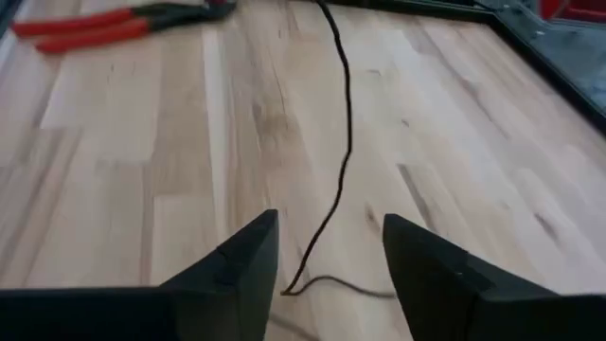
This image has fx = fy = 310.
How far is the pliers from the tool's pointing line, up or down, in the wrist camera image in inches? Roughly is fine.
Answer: up 4 in
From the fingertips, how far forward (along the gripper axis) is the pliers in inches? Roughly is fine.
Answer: approx. 11 in
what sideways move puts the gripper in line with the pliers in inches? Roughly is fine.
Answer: left 8 in
